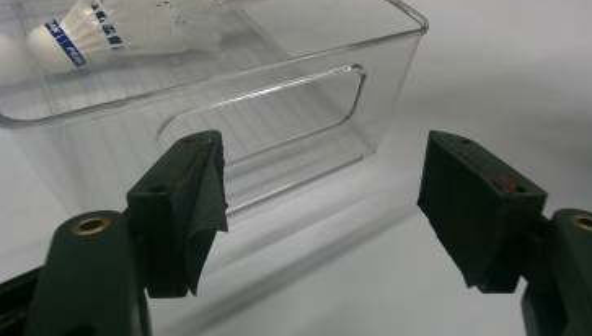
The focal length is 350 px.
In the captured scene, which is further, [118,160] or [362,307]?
[362,307]

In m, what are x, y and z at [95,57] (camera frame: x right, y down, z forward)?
(-0.131, -0.072, 0.235)

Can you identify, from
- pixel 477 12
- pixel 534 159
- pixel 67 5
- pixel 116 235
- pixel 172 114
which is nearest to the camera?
pixel 116 235

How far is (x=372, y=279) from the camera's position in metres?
0.154

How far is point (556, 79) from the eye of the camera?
287 mm

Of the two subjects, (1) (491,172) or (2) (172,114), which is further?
(2) (172,114)

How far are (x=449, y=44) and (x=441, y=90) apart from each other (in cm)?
7.4

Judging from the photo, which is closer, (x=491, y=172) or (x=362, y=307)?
(x=491, y=172)

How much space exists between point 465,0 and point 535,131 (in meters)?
0.210

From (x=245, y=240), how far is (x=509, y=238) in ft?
0.366

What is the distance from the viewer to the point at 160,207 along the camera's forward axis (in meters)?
0.072

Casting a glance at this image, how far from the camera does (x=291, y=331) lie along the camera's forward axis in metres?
0.136

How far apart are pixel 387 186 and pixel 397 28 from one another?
0.261 ft

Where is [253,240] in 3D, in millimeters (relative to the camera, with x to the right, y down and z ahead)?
(-19, 33, 161)

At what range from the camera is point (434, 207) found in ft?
0.328

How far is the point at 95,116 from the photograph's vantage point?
0.094 metres

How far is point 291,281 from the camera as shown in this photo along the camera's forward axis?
0.491 ft

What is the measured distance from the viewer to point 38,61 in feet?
0.673

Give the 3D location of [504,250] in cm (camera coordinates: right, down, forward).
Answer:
(4.7, 1.8, 7.7)

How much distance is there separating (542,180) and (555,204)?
0.69 inches

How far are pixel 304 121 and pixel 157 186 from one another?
149 millimetres

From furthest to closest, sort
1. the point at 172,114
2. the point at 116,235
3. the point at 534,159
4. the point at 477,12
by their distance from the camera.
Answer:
the point at 477,12
the point at 534,159
the point at 172,114
the point at 116,235

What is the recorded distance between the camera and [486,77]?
0.904 feet
